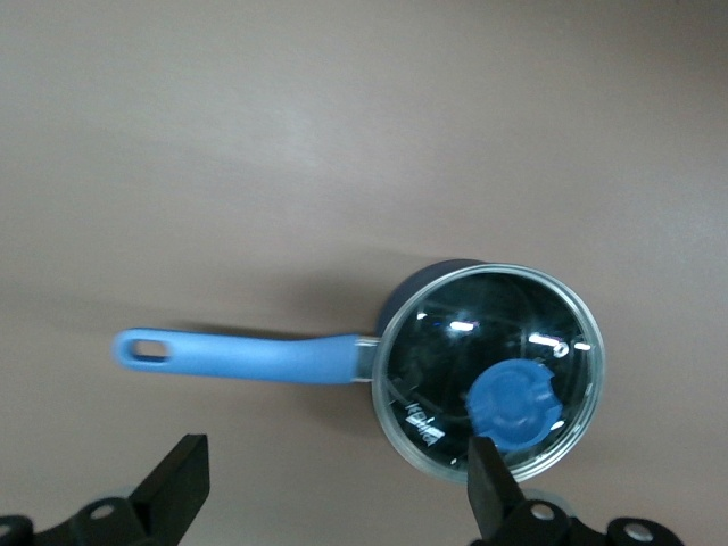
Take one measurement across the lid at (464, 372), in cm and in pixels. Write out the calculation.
Real size ≈ 17.9 cm
Opposite edges: (374, 372), (602, 372)
Size in the image = 602 - 374 = 228 px
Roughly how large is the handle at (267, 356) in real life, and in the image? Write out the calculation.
Real size ≈ 16.6 cm
Opposite edges: (112, 353), (357, 359)
Size in the image = √((357 - 112)² + (359 - 353)²) = 245 px
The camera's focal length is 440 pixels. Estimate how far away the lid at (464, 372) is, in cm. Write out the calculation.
Depth = focal length · real size / size in the image = 440 · 17.9 / 228 = 34.5 cm
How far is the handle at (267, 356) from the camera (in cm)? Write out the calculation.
Depth = focal length · real size / size in the image = 440 · 16.6 / 245 = 29.8 cm
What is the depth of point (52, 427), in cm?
40.1
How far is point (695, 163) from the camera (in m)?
0.402
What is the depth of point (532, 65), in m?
0.379
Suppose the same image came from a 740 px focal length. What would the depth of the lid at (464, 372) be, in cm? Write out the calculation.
Depth = focal length · real size / size in the image = 740 · 17.9 / 228 = 58.1 cm
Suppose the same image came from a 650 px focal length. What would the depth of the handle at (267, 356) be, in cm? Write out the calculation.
Depth = focal length · real size / size in the image = 650 · 16.6 / 245 = 44.0 cm
